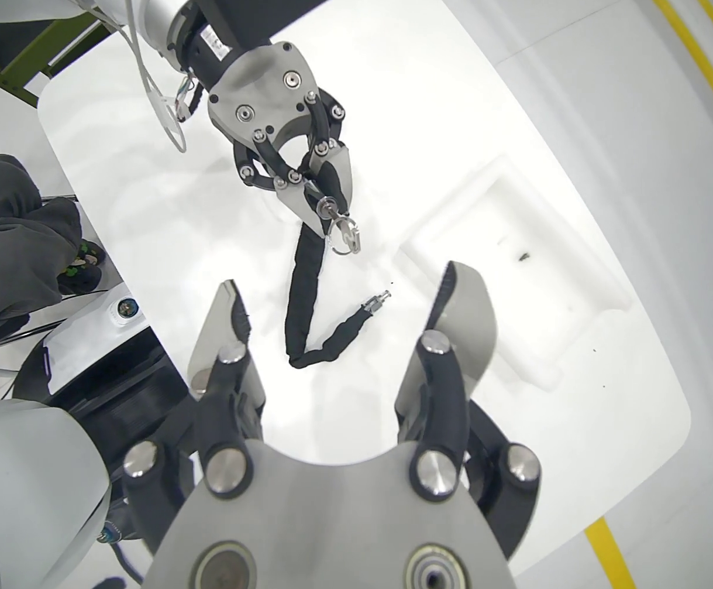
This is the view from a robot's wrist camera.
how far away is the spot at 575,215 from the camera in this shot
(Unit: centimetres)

~38.7 cm

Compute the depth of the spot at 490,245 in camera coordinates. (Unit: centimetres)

~37.0 cm

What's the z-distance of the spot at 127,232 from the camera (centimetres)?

~35.2 cm

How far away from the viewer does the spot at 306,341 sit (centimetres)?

~36.8 cm

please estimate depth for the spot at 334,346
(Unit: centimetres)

~36.1 cm

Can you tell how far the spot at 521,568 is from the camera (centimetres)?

~40.3 cm

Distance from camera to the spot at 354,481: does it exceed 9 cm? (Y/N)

N

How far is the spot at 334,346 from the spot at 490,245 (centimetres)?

~24.3 cm

